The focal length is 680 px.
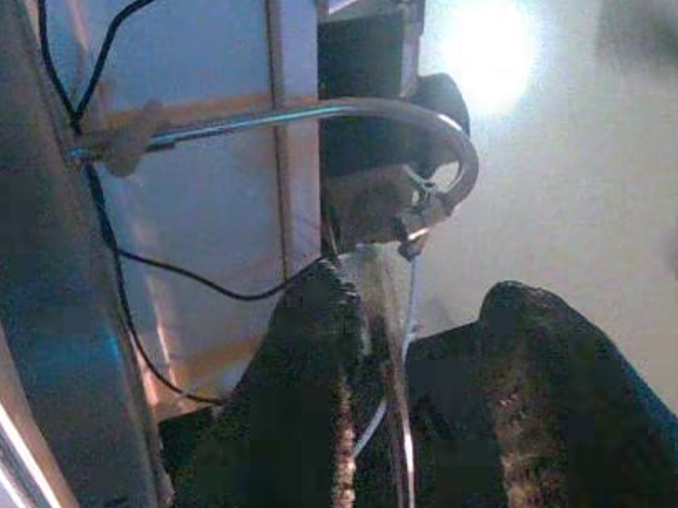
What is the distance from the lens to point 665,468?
64 mm

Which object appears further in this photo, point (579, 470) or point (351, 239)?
point (351, 239)

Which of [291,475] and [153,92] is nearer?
[291,475]

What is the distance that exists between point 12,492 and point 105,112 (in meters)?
0.485

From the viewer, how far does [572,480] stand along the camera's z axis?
0.069 metres

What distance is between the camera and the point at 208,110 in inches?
24.76

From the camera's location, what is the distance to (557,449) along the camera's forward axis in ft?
0.235

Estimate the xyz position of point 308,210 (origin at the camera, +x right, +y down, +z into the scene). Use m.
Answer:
(-0.035, -0.047, 0.731)

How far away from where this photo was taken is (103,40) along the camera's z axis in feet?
1.689

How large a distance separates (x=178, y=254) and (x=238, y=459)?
67.7cm

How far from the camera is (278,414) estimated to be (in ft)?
0.223

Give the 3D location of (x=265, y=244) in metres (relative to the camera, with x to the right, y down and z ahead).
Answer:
(-0.085, -0.010, 0.761)

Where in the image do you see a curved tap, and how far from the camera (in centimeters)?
(356, 110), 61.4 centimeters

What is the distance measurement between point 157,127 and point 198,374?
373 mm

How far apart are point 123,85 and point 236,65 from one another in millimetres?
101

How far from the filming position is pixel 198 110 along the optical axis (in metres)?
0.625

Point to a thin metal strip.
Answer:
(399, 437)

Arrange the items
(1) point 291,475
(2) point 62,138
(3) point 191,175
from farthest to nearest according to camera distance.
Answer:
(3) point 191,175 → (2) point 62,138 → (1) point 291,475

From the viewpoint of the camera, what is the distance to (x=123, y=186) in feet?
2.114
